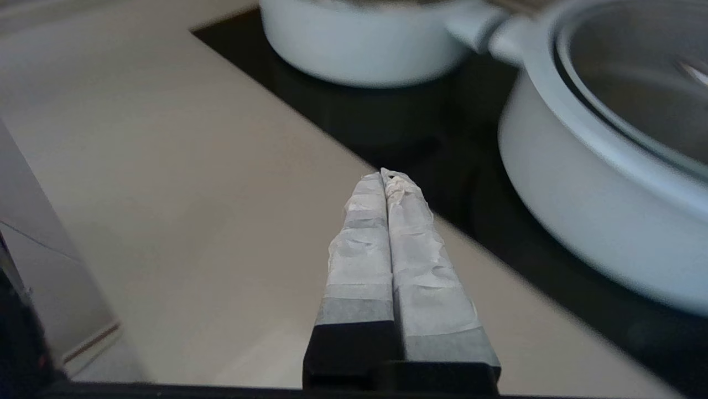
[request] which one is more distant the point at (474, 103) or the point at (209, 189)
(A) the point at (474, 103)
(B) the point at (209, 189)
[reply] A
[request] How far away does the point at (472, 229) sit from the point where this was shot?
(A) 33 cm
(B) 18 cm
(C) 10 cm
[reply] A
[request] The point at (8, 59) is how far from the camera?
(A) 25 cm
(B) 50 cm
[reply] B
